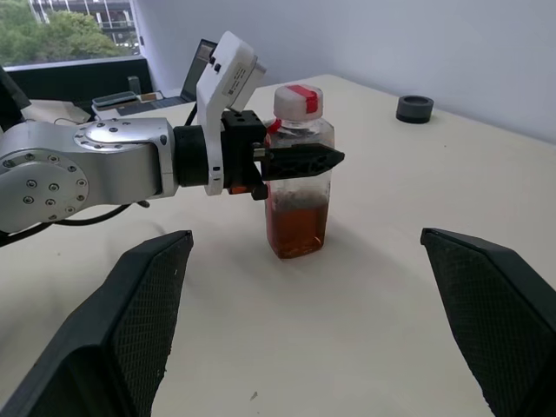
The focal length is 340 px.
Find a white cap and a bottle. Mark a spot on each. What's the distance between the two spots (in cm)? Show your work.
White cap: at (298, 102), depth ≈ 25.9 cm
Bottle: at (296, 203), depth ≈ 29.9 cm
Offset in the image plane ≈ 7.6 cm
Depth offset = 29.9 − 25.9 = 4.0 cm
Total distance = √(offset in the image plane² + depth offset²) = √(7.6² + 4.0²) = 8.6 cm
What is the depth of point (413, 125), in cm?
61.8
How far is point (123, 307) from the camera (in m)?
0.062
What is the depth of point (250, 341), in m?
0.261
